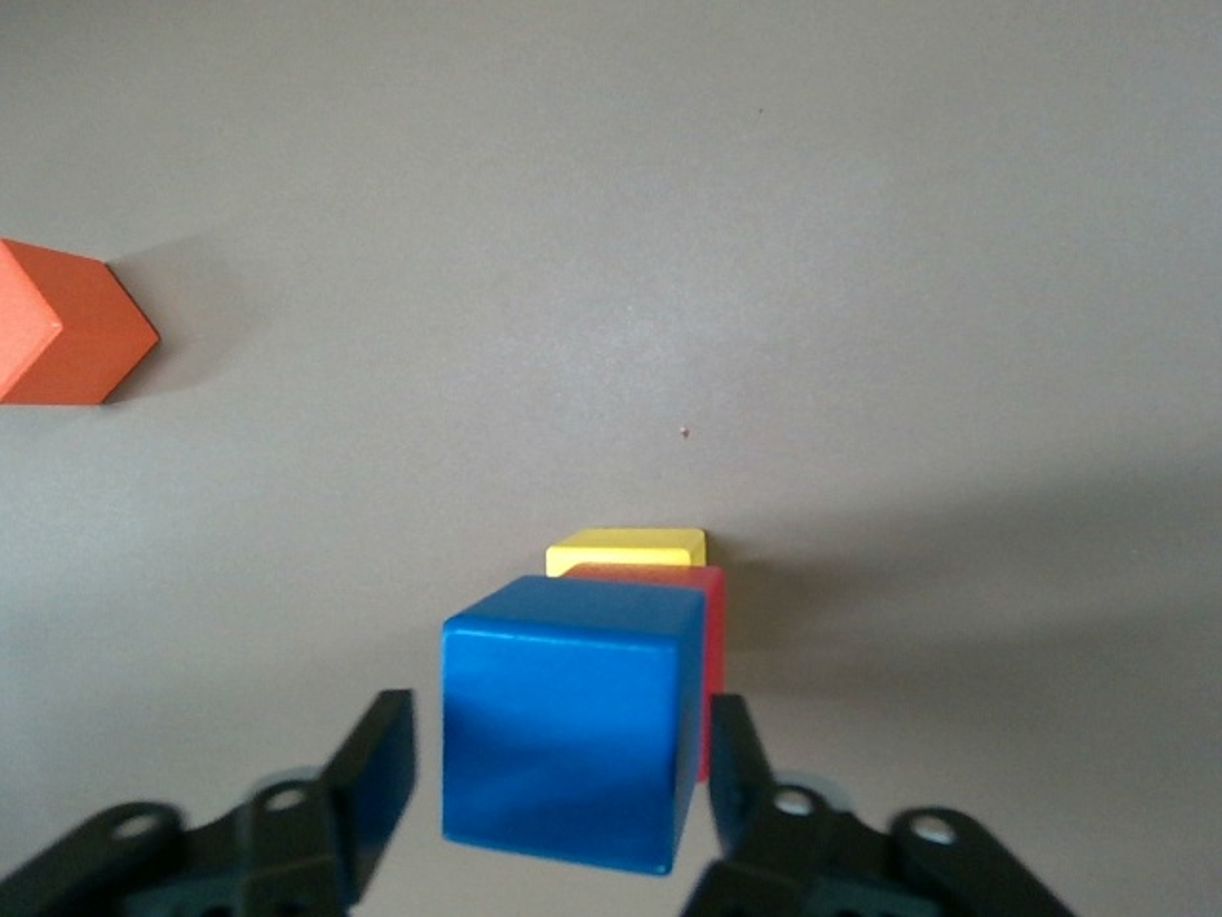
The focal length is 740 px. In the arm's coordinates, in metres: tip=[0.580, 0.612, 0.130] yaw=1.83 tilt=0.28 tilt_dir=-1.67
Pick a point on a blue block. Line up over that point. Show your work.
Blue block: at (569, 719)
Going straight down, the gripper lands at: (567, 730)
Error right in the picture ≈ 0.008 m
Error up in the picture ≈ 0.010 m
Picture right, in the arm's axes = (cos(yaw), sin(yaw)) = (cos(1.83), sin(1.83)) = (-0.256, 0.967)
Picture up, in the arm's axes = (-sin(yaw), cos(yaw)) = (-0.967, -0.256)
Move = error right * picture right + error up * picture up = 0.008 * (-0.256, 0.967) + 0.010 * (-0.967, -0.256) = (-0.012, 0.005) m
Target = tip + move = (0.580, 0.612) + (-0.012, 0.005) = (0.568, 0.617) m
Length of the move = sqrt((-0.012)^2 + 0.005^2) = 0.013 m
Lined up before moving (within 0.02 m)? 0.013 < 0.02, so yes
